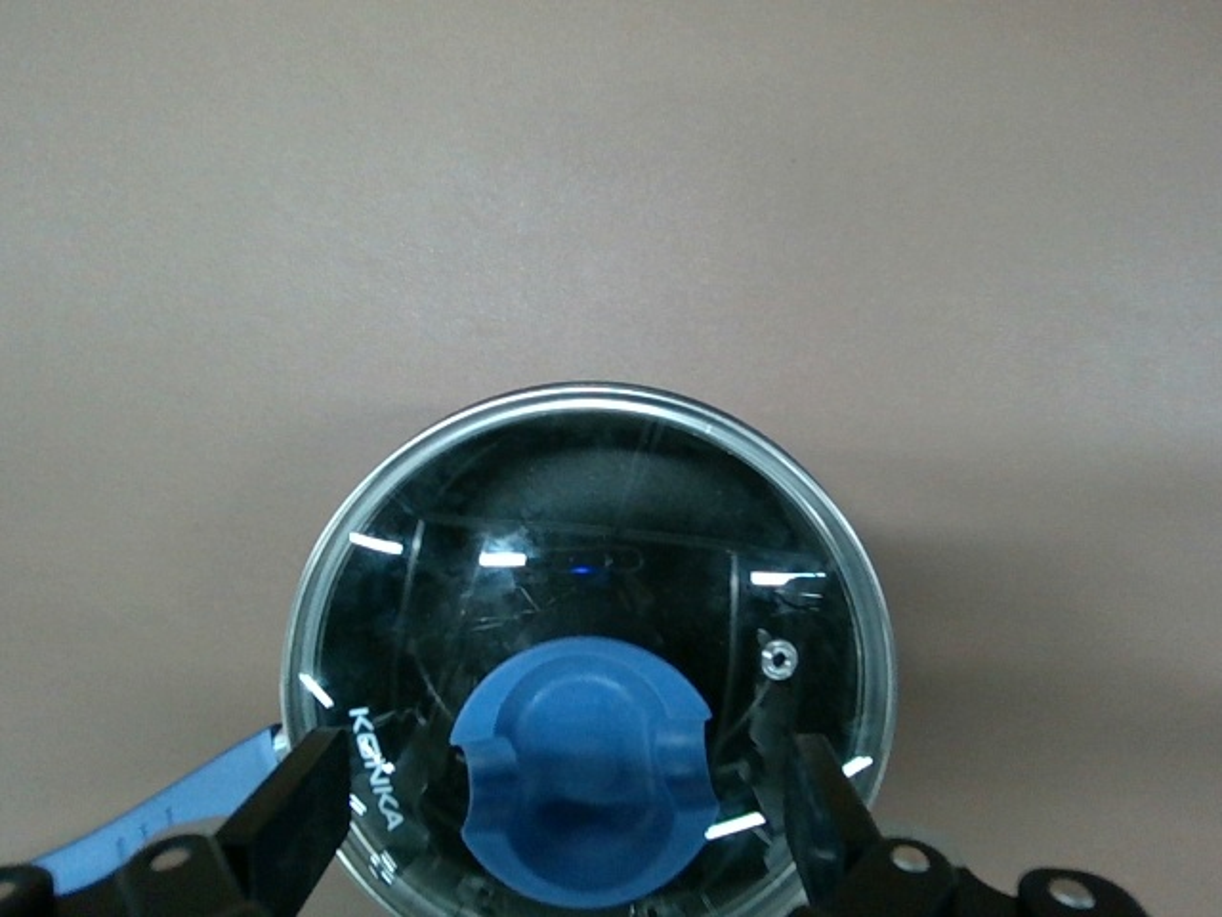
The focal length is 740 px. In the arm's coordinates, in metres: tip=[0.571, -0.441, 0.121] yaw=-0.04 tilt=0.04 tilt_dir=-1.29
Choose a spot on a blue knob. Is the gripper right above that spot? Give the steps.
Blue knob: pixel (579, 736)
Going straight down, the gripper lands at: (570, 746)
Offset right in the picture ≈ 0.003 m
Offset up in the picture ≈ 0.004 m
Picture right, in the arm's axes = (cos(yaw), sin(yaw)) = (cos(-0.04), sin(-0.04)) = (0.999, -0.040)
Picture up, in the arm's axes = (-sin(yaw), cos(yaw)) = (0.040, 0.999)
Move = offset right × picture right + offset up × picture up = 0.003 × (0.999, -0.040) + 0.004 × (0.040, 0.999) = (0.003, 0.004) m
Goal = tip + move = (0.571, -0.441) + (0.003, 0.004) = (0.574, -0.437) m
Distance to move = √(0.003² + 0.004²) = 0.005 m
Lined up (within 0.02 m)? 0.005 < 0.02, so yes
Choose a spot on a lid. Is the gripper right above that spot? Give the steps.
Lid: pixel (621, 514)
Going straight down, the gripper lands at: (570, 746)
Offset right in the picture ≈ 0.013 m
Offset up in the picture ≈ 0.044 m
Picture right, in the arm's axes = (cos(yaw), sin(yaw)) = (cos(-0.04), sin(-0.04)) = (0.999, -0.040)
Picture up, in the arm's axes = (-sin(yaw), cos(yaw)) = (0.040, 0.999)
Move = offset right × picture right + offset up × picture up = 0.013 × (0.999, -0.040) + 0.044 × (0.040, 0.999) = (0.015, 0.043) m
Goal = tip + move = (0.571, -0.441) + (0.015, 0.043) = (0.586, -0.398) m
Distance to move = √(0.015² + 0.043²) = 0.046 m
Lined up (within 0.02 m)? 0.046 ≥ 0.02, so no
